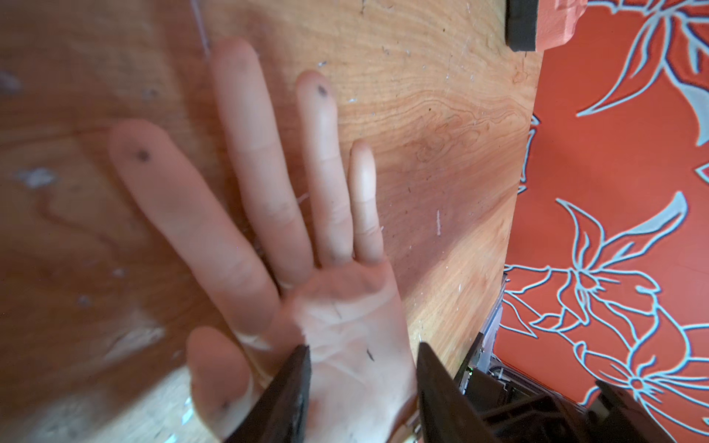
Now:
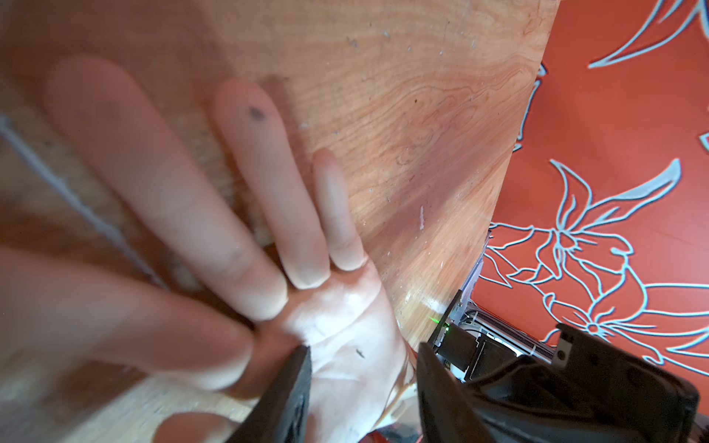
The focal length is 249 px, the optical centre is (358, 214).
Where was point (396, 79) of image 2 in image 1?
[415, 87]
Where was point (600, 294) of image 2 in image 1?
[636, 340]
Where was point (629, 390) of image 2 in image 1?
moved
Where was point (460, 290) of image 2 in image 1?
[481, 333]
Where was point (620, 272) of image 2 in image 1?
[652, 314]
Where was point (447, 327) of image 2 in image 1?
[470, 371]
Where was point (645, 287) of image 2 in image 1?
[683, 329]
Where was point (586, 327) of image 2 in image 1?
[629, 383]
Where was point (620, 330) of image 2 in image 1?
[669, 386]
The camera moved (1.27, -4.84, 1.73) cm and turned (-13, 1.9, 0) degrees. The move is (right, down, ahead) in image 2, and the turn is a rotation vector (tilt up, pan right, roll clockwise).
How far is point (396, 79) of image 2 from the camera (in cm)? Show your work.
Same point in image 1: (415, 87)
Lens distortion: small, but non-square pixels can throw off triangulation
Depth by eye ~ 12.2 cm
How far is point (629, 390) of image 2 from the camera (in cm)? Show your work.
Same point in image 1: it moved, so can't triangulate
Depth by eye ~ 14.2 cm
